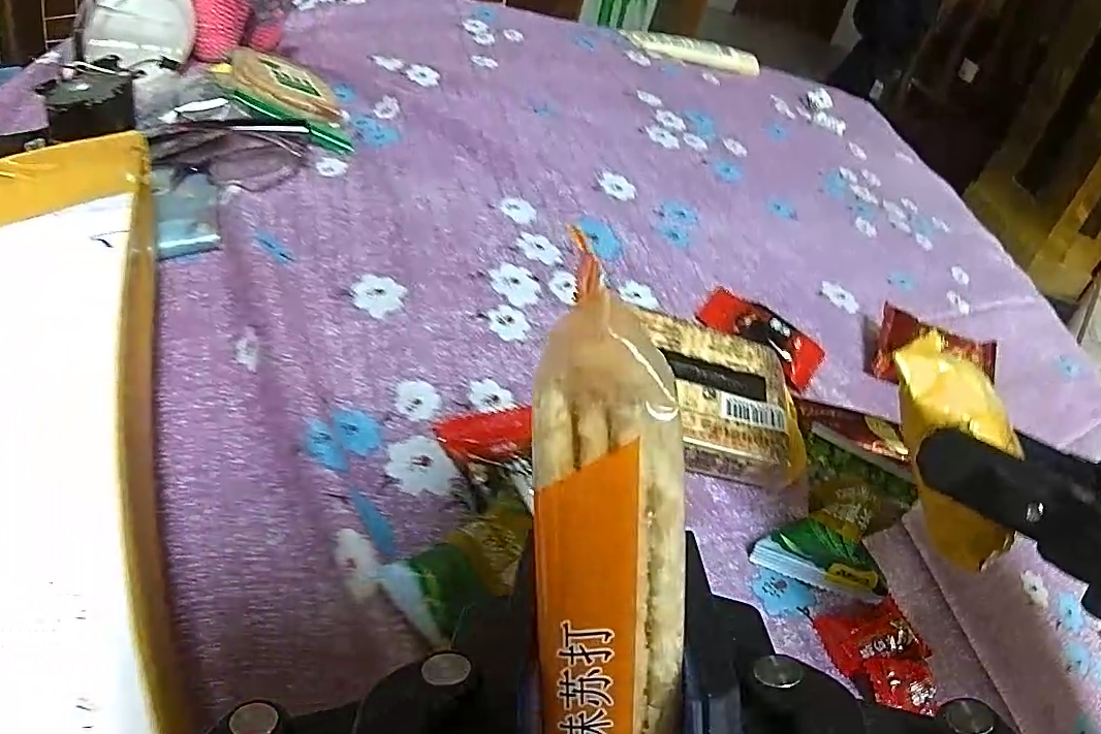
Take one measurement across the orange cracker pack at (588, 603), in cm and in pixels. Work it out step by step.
Actual size ≈ 2.0 cm
Opposite edges: (537, 604), (683, 602)
Size in pixels = √((683 − 537)² + (604 − 602)²) = 146 px
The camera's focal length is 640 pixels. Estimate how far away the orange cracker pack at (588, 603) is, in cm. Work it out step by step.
Distance = focal length × actual size / size in pixels = 640 × 2.0 / 146 = 8.8 cm
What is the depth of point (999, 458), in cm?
14.7
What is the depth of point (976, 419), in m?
0.162
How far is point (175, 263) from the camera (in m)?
0.242
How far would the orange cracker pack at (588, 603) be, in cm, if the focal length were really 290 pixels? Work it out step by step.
Distance = focal length × actual size / size in pixels = 290 × 2.0 / 146 = 4.0 cm
